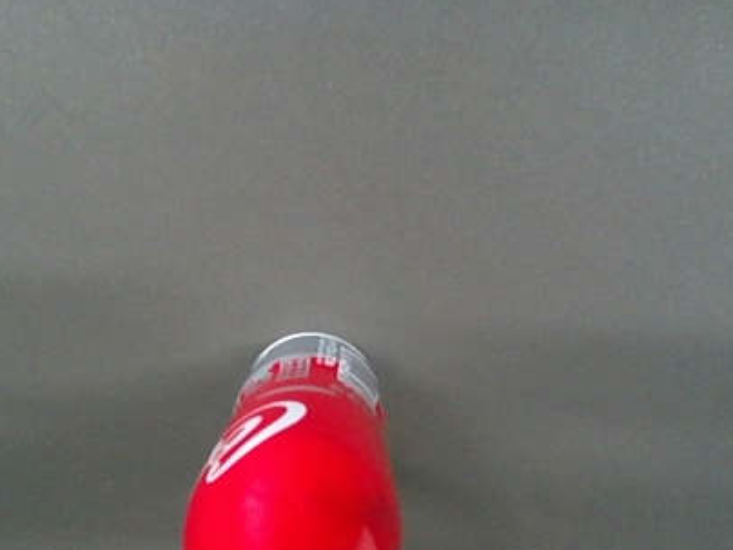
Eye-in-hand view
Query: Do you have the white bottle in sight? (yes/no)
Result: No.
Query: I want to know how far the spot at pixel (244, 324) is from the camera.
Result: About 0.262m from the camera.
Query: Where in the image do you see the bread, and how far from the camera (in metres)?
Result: I can't see the bread here.
Query: Depth of the spot at pixel (603, 207) from the viewer?
Result: About 0.265m.
Query: Give a pixel on the coke bottle, and its distance along the optical axis in metres.
Result: (291, 536), 0.128m
